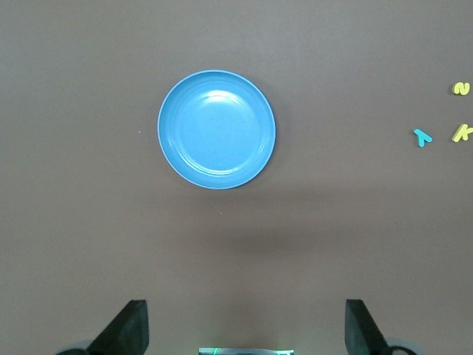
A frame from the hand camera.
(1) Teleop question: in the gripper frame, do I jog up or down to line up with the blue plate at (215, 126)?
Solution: Up.
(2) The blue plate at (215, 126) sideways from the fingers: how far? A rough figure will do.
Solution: Left by 8 centimeters.
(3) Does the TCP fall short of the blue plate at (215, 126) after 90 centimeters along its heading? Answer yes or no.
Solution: No.
